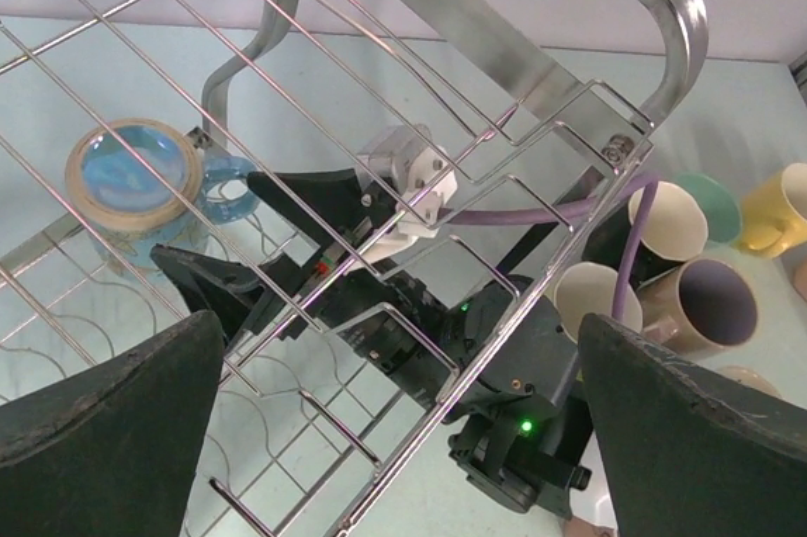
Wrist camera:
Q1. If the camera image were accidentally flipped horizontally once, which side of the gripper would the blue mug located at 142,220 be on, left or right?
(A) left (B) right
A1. (B) right

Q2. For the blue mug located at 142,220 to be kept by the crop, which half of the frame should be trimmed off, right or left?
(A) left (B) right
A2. (B) right

